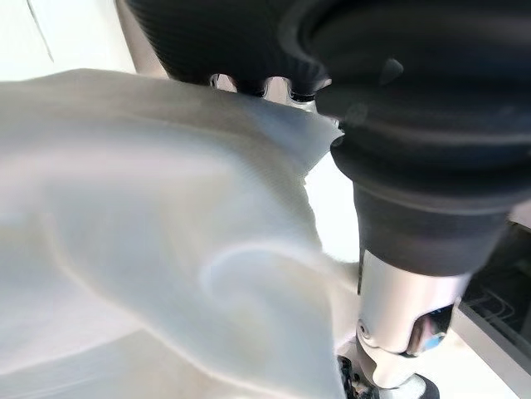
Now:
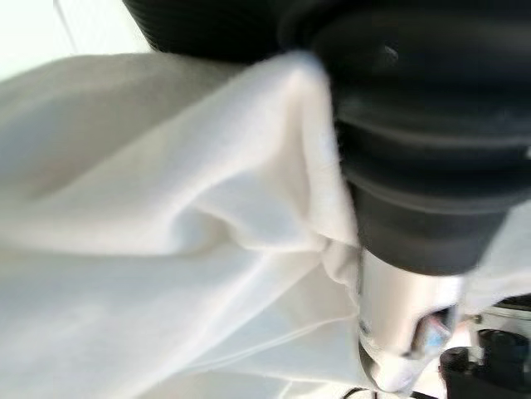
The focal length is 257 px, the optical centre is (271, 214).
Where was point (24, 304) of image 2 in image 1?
out of view
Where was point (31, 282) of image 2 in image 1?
out of view
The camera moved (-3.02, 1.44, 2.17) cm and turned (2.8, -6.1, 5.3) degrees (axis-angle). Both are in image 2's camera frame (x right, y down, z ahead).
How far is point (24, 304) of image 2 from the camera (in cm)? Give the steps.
In image 1: out of view, so can't triangulate
Depth ~ 9.0 cm
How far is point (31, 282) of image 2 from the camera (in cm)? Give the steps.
In image 1: out of view, so can't triangulate
Depth ~ 9.2 cm
